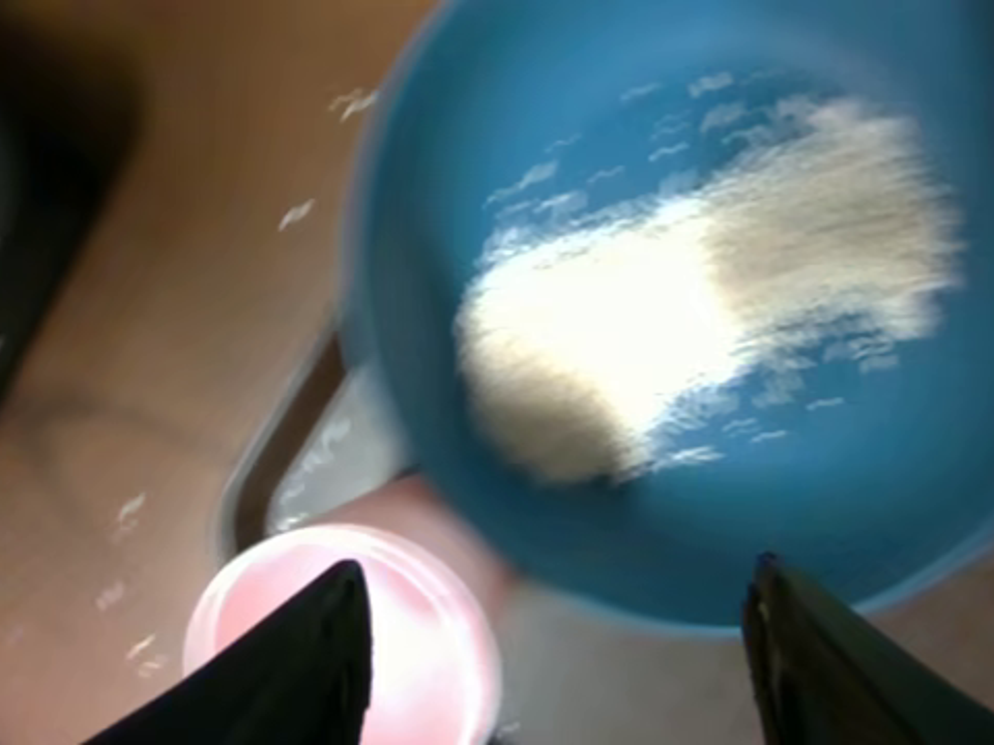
Measured sideways from the fingers, the position of the light blue bowl located at (905, 474) is 0.11 m to the right.
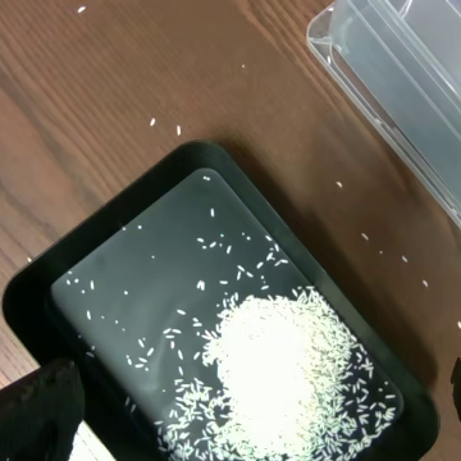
Measured sideways from the fingers, the position of the black tray located at (48, 322) is 0.16 m to the left.
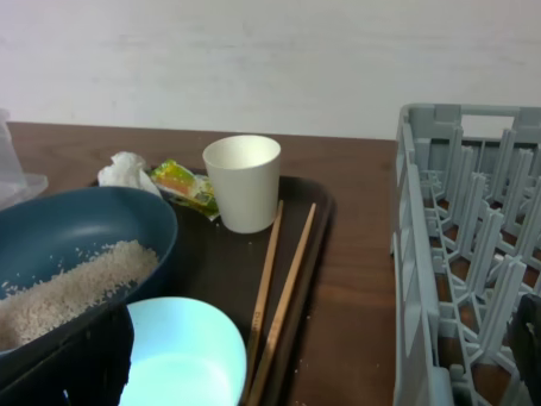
Measured sideways from the fingers, the position of the light blue bowl located at (188, 370) is 0.09 m to the left.
